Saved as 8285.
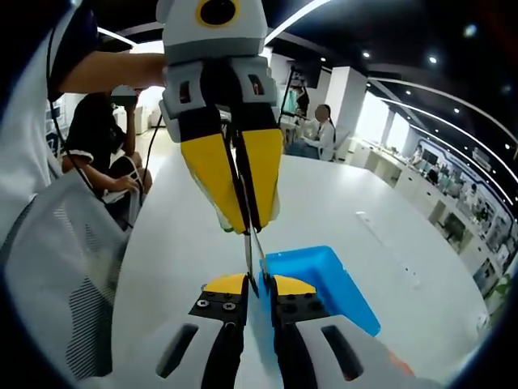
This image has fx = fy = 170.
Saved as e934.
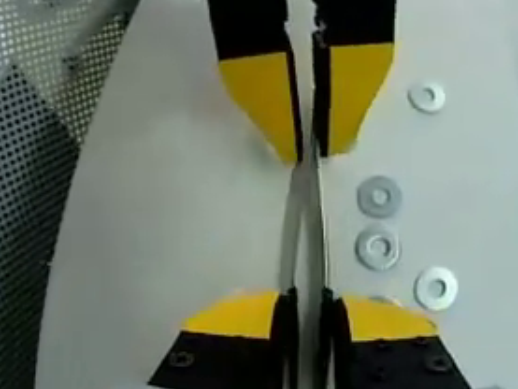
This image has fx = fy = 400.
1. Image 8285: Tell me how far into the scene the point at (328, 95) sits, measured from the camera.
353.0cm
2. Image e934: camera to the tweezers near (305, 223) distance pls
14.0cm
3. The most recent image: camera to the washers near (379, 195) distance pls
14.0cm
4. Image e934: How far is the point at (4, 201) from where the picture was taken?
15.5cm
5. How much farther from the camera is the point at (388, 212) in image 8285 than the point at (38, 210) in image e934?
35.8cm
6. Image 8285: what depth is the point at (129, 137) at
67.5cm
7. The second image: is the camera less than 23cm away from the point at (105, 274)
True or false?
true
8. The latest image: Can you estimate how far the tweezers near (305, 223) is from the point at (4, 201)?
13.3cm
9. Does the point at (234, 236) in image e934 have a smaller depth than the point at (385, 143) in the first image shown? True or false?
true
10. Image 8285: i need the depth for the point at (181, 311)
16.9cm
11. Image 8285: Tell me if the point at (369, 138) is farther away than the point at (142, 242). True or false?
true
